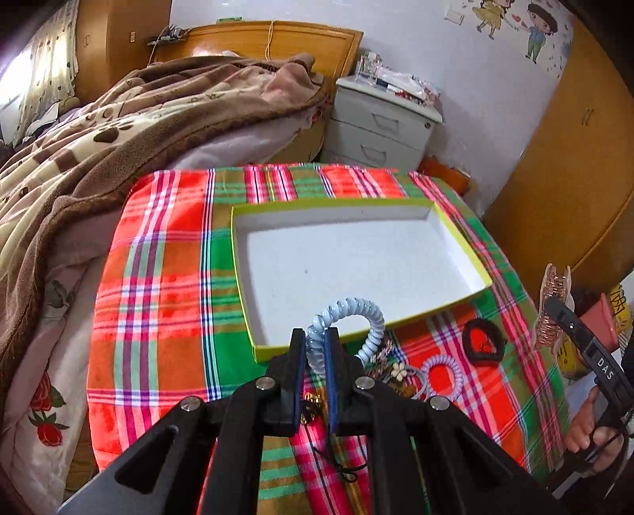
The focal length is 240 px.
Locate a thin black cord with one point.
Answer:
[337,464]

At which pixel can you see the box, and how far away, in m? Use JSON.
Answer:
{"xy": [464, 245], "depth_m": 0.279}

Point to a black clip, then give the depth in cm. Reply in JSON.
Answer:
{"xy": [484, 341], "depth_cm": 23.1}

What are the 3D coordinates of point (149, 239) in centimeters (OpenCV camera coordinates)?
(-17.8, -3.6, 21.9)

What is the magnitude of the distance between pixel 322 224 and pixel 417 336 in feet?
0.539

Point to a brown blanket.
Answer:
(119, 131)

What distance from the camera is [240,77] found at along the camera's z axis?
72.1cm

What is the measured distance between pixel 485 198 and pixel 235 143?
1.423 m

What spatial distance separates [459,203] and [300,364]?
46.7cm

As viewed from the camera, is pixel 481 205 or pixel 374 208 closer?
pixel 374 208

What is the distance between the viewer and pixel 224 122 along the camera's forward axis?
434 millimetres

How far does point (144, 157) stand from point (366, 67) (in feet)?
2.832

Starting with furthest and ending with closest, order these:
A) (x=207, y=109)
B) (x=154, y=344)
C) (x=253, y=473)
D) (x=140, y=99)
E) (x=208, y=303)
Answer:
(x=140, y=99) > (x=207, y=109) > (x=208, y=303) > (x=154, y=344) > (x=253, y=473)

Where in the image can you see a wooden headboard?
(277, 43)

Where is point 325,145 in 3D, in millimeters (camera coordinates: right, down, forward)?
(49, -507, 887)

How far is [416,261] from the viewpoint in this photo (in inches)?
11.05

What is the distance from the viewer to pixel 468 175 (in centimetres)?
101.3

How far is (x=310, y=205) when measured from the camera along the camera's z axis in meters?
0.264

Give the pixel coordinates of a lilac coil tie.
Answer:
(442, 374)

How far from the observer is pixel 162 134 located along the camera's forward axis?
0.351 meters

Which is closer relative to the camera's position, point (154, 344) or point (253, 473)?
point (253, 473)

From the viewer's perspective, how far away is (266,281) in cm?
22.6

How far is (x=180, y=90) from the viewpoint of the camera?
625 millimetres
